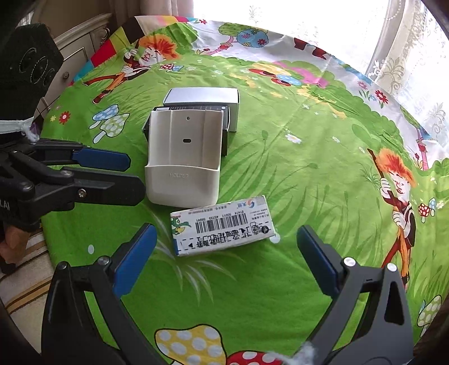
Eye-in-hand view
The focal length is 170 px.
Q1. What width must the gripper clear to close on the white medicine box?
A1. about 3.3 cm

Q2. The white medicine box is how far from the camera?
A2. about 11.7 cm

